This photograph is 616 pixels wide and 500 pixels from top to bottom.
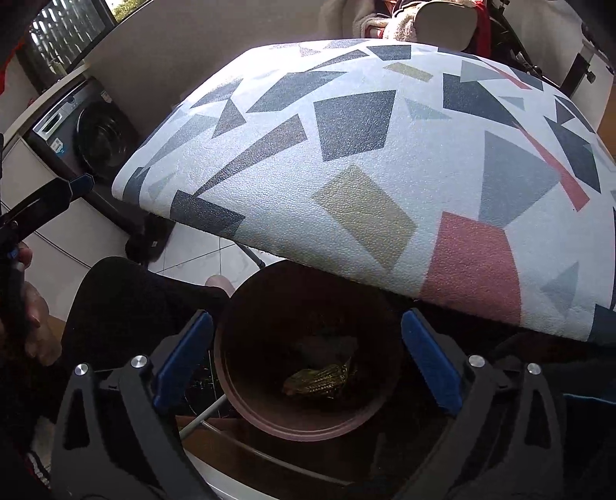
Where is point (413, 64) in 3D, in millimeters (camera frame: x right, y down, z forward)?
(183, -317, 291)

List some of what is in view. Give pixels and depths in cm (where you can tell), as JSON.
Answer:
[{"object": "yellow wrapper", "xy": [320, 379], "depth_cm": 37.2}, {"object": "washing machine", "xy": [92, 135]}, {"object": "ironing board", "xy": [385, 154], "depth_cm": 19.6}, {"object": "bin", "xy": [292, 431], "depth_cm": 23.6}]

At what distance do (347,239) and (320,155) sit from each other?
0.094 meters

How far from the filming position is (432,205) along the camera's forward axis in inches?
6.37

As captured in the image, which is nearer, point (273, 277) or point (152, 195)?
point (152, 195)

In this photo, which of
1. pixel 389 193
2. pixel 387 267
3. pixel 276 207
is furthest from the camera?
pixel 276 207

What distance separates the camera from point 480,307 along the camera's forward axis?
0.127 meters

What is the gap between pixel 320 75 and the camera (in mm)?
315

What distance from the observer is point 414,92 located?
24.1 centimetres

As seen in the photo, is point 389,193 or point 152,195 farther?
point 152,195

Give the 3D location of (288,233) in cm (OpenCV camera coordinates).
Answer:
(-1.6, -1.0, 18.6)

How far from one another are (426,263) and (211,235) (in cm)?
86.0

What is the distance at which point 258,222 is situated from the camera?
0.647 ft

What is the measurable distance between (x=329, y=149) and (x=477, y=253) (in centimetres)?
16.0

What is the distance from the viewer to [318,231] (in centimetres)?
17.7

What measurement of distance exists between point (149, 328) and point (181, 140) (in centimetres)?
28.9

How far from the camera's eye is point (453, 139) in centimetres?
18.8

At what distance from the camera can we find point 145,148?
0.360m
